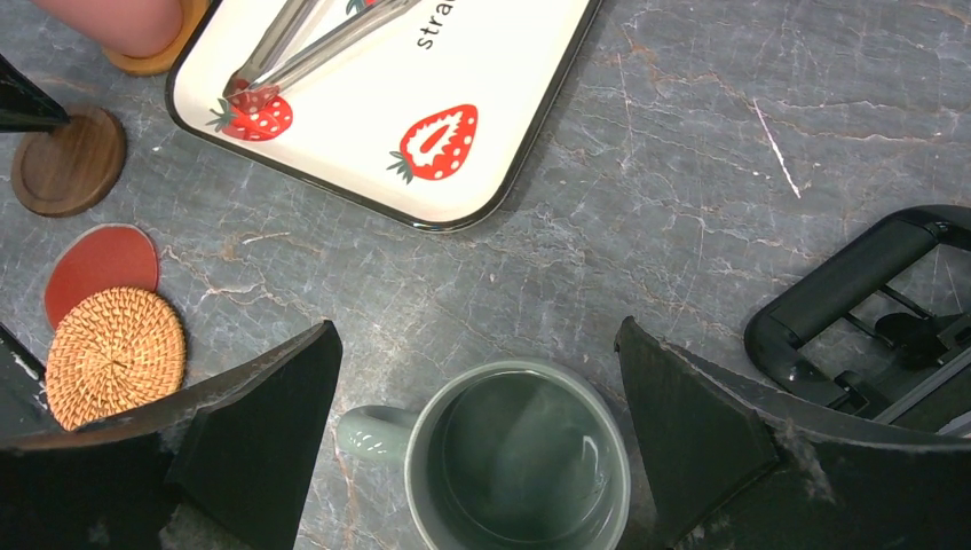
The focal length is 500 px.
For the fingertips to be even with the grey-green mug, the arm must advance 1.7cm.
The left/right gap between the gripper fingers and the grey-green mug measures 1.7cm to the right.
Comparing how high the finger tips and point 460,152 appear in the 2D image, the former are lower.
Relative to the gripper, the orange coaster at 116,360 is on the left.
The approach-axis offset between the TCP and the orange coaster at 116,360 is 7.7cm.
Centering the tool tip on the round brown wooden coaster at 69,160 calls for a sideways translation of 30.3cm to the left.
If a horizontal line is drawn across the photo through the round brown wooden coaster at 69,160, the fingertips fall below it.
